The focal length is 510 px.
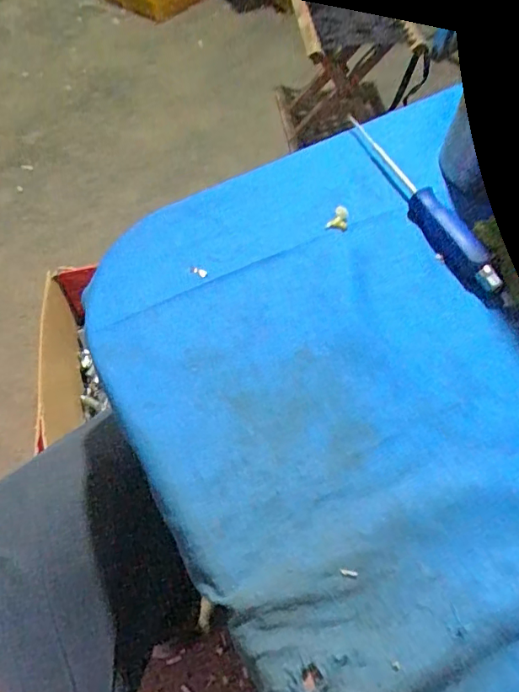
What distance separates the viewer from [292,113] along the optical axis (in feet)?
4.668

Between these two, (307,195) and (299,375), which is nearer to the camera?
(299,375)

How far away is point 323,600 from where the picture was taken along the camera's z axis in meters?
0.243

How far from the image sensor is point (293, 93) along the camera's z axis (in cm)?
140.3

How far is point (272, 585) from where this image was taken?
243 millimetres

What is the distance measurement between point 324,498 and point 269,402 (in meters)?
0.063

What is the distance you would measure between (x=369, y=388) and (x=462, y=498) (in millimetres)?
78

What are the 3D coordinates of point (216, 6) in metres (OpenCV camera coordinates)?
(-0.148, -1.181, 1.775)

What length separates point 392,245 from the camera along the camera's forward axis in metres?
0.361

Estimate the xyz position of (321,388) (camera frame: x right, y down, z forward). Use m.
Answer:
(0.037, 0.025, 0.304)

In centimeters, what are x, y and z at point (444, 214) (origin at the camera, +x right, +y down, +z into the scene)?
(12.9, -9.2, 35.7)

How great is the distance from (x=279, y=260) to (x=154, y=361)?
0.365ft

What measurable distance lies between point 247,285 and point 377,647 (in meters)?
0.218

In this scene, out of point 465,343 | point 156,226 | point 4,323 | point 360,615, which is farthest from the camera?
point 4,323

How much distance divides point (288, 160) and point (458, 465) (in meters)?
0.262

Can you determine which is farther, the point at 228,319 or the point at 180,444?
the point at 228,319

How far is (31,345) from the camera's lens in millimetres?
1049

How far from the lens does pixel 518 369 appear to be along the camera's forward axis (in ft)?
1.026

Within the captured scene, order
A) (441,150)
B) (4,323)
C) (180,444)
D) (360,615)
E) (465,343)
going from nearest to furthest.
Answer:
(360,615), (180,444), (465,343), (441,150), (4,323)

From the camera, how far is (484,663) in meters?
0.231

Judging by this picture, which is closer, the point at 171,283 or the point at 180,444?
the point at 180,444

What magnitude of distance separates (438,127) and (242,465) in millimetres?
331

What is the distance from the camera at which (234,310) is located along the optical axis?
0.332 m
